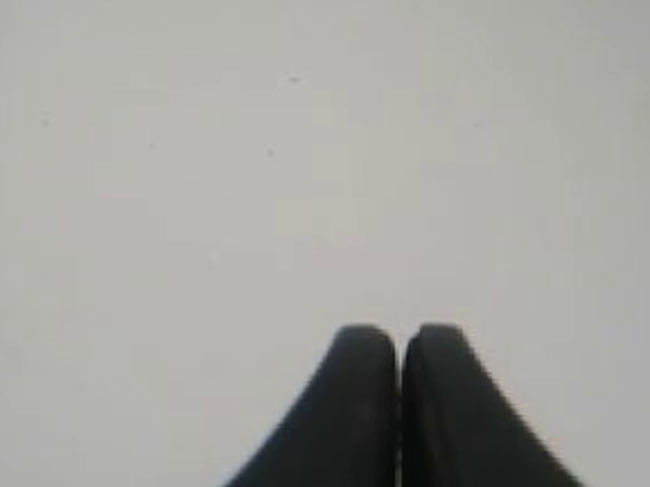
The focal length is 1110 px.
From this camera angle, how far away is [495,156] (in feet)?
1.594

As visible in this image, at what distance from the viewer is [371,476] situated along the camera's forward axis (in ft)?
0.286

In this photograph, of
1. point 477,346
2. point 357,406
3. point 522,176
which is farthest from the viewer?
point 522,176

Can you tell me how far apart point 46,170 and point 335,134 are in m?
0.124

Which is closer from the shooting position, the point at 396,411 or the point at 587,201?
the point at 396,411

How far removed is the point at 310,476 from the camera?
8.6 cm

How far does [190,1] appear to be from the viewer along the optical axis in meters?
0.587

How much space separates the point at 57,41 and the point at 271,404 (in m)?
0.259

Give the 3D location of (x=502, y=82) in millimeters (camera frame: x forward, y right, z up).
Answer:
(538, 87, 79)

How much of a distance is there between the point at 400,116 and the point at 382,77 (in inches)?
1.39

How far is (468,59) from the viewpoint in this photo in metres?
0.554

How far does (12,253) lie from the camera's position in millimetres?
417

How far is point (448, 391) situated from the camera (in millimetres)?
101

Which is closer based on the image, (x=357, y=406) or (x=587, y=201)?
(x=357, y=406)

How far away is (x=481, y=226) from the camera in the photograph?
44.6cm

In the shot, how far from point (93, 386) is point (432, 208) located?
0.516ft

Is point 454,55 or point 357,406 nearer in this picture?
point 357,406

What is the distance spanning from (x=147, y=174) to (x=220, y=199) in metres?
0.034

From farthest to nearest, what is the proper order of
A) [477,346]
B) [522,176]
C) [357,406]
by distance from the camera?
[522,176] > [477,346] > [357,406]

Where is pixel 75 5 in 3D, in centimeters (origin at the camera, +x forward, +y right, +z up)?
(57.4, -12.8, 12.3)

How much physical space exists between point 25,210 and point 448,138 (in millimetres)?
183

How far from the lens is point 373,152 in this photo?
484 millimetres

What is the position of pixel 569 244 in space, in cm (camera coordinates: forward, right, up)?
(44.0, 9.8, -0.1)
